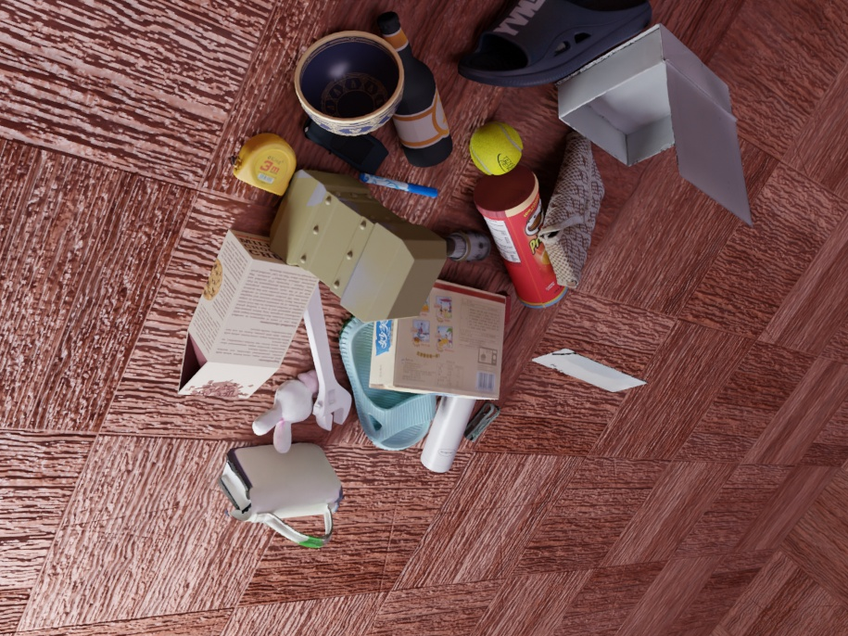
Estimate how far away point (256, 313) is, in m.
0.975
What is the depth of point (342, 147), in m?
0.949
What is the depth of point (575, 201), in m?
1.147
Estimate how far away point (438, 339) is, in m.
1.145
